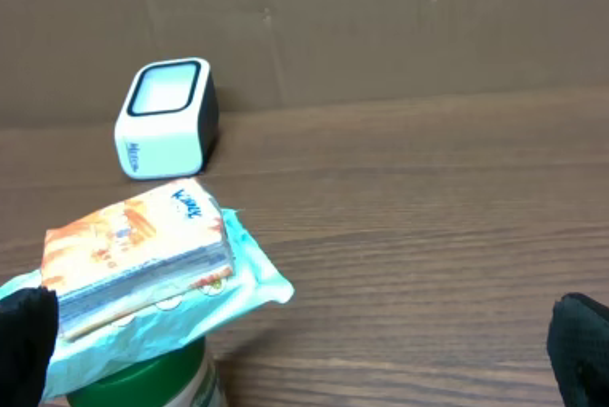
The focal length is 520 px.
* **the white barcode scanner sideways correction:** 0.139 m left.
* **the green-lidded jar @ <166, 387> lateral side:** Left.
* **depth to the white barcode scanner:** 0.508 m.
* **the packet @ <169, 323> sideways correction:** 0.056 m left.
* **axial distance tip to the green-lidded jar @ <166, 387>:** 0.082 m.
